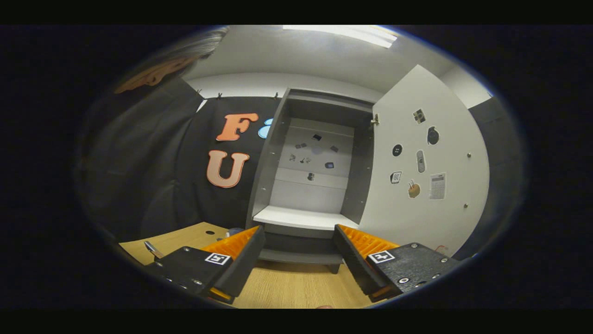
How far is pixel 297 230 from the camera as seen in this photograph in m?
0.74

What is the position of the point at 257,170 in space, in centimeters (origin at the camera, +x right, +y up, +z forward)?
(-12.2, 0.1, 44.5)

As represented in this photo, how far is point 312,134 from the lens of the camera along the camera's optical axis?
31.29 inches

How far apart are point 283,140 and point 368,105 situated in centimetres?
45.0

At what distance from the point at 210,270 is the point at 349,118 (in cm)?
76.3

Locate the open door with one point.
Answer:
(431, 185)

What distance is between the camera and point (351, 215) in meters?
0.60

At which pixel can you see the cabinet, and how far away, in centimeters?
[315,181], 76.8 centimeters

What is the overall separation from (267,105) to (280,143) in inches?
23.07

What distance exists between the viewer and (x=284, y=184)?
0.76 metres

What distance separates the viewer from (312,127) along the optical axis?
79.9 centimetres

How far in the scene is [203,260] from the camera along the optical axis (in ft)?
0.20

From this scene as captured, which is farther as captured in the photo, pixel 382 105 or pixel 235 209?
pixel 235 209

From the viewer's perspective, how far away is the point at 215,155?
0.95 metres

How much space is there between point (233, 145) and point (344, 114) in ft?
2.50

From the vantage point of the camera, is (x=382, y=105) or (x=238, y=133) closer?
(x=382, y=105)

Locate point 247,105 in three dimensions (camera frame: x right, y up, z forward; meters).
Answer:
(-0.392, 0.584, 1.013)

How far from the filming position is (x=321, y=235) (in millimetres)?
737

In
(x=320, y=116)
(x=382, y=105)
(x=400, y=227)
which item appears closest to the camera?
(x=400, y=227)
